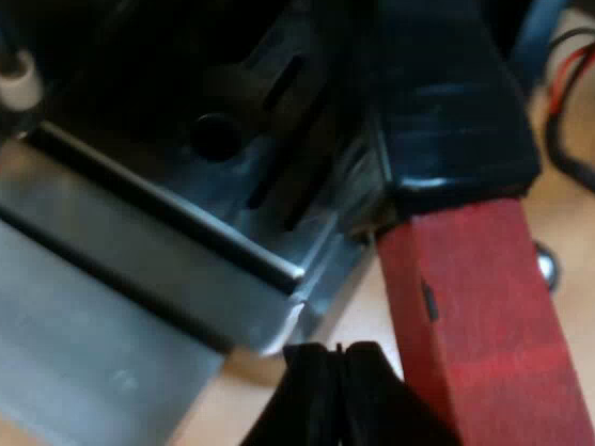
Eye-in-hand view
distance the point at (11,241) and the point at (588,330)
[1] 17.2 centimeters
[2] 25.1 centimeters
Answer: 2
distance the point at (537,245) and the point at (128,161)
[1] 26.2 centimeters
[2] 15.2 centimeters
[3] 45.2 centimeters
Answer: 2
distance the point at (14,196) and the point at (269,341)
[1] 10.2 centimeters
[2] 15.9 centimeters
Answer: 1
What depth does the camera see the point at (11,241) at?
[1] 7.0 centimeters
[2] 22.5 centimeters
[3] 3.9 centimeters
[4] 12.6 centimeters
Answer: 2
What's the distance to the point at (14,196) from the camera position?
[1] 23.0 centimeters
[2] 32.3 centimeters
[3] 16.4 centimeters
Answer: 1
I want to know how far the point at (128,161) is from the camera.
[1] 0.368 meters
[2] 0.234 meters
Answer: 2
